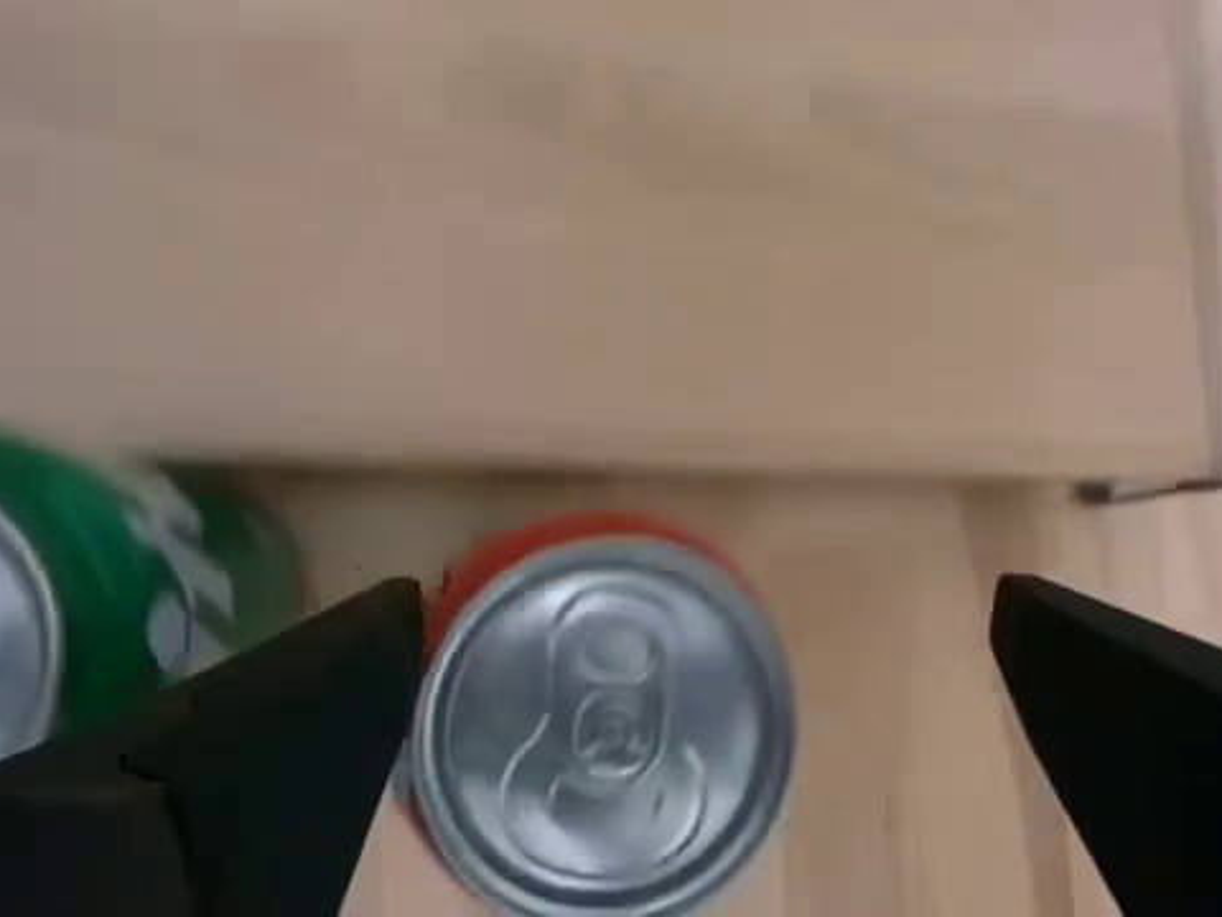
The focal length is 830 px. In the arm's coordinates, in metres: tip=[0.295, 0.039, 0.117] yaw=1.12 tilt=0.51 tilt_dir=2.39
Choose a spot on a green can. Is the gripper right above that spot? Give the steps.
Green can: pixel (11, 625)
Going straight down, the gripper lands at: (698, 601)
Gap right in the image ≈ -0.092 m
Gap up in the image ≈ -0.003 m
Image right, in the arm's axes = (cos(yaw), sin(yaw)) = (cos(1.12), sin(1.12)) = (0.436, 0.900)
Image up, in the arm's axes = (-sin(yaw), cos(yaw)) = (-0.900, 0.436)
Move = gap right × image right + gap up × image up = -0.092 × (0.436, 0.900) + (-0.003) × (-0.900, 0.436) = (-0.037, -0.084) m
Goal = tip + move = (0.295, 0.039) + (-0.037, -0.084) = (0.258, -0.045) m
Length of the move = √((-0.037)² + (-0.084)²) = 0.092 m
Lined up (within 0.02 m)? 0.092 ≥ 0.02, so no
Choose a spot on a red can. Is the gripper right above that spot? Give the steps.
Red can: pixel (602, 714)
Going straight down, the gripper lands at: (698, 601)
Gap right in the image ≈ -0.014 m
Gap up in the image ≈ -0.015 m
Image right, in the arm's axes = (cos(yaw), sin(yaw)) = (cos(1.12), sin(1.12)) = (0.436, 0.900)
Image up, in the arm's axes = (-sin(yaw), cos(yaw)) = (-0.900, 0.436)
Move = gap right × image right + gap up × image up = -0.014 × (0.436, 0.900) + (-0.015) × (-0.900, 0.436) = (0.007, -0.019) m
Goal = tip + move = (0.295, 0.039) + (0.007, -0.019) = (0.302, 0.020) m
Length of the move = √(0.007² + (-0.019)²) = 0.02025 m
Lined up (within 0.02 m)? 0.02025 ≥ 0.02, so no
